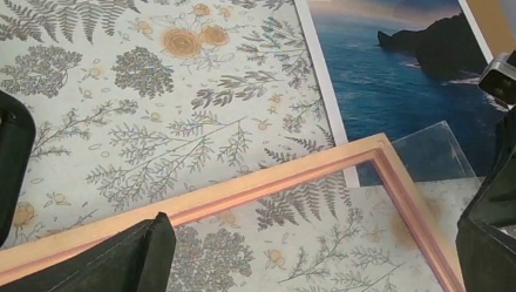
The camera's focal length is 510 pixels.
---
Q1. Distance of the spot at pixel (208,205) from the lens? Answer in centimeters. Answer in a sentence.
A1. The spot at pixel (208,205) sits about 45.4cm away.

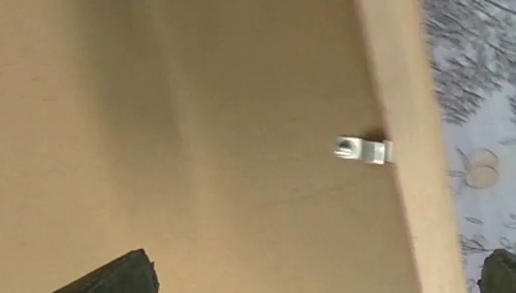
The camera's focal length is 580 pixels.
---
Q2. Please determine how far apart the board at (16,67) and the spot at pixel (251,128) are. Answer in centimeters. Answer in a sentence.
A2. I'd say 8.0cm.

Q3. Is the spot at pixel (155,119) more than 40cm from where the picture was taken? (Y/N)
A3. N

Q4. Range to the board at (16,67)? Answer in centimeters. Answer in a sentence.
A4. I'd say 20.2cm.

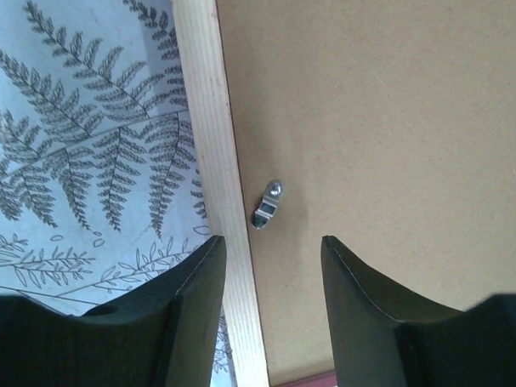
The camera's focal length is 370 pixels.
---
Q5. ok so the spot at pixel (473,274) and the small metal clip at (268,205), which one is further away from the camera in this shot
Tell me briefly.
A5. The spot at pixel (473,274), by depth.

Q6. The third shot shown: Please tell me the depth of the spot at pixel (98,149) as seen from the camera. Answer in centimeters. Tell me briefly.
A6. Roughly 15.6cm from the viewpoint.

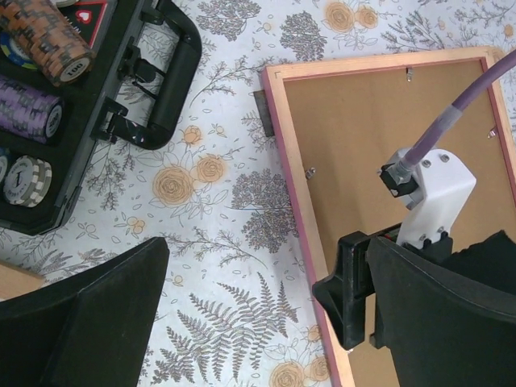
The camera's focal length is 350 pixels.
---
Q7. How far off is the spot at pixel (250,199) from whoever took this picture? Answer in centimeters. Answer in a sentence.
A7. That's 37.3cm.

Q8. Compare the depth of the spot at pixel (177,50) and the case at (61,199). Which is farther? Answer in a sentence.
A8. The spot at pixel (177,50) is further.

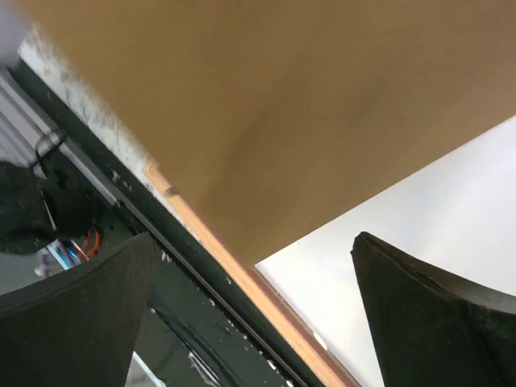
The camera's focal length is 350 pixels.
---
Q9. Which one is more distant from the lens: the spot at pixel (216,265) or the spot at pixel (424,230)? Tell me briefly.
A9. the spot at pixel (216,265)

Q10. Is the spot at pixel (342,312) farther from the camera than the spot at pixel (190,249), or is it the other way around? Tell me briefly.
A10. The spot at pixel (190,249), I'd say.

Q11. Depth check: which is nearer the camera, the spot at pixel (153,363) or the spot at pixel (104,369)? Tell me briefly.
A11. Should be the spot at pixel (104,369).

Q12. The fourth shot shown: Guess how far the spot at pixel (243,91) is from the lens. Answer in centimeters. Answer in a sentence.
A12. It's about 38.2cm away.

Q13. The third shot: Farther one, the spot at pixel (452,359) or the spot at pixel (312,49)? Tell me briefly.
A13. Farther: the spot at pixel (312,49)

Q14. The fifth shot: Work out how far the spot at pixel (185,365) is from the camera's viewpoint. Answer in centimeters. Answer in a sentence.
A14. I'd estimate 38.8cm.

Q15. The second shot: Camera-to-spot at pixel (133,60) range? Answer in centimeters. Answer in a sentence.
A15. It's about 19.2cm away.

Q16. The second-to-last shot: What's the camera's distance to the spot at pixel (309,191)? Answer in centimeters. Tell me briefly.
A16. Maybe 38.6cm.

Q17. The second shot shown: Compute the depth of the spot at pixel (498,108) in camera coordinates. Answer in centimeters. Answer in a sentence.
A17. It's roughly 18.0cm from the lens.

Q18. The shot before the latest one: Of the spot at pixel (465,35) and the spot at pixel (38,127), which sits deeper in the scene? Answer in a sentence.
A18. My answer is the spot at pixel (465,35).

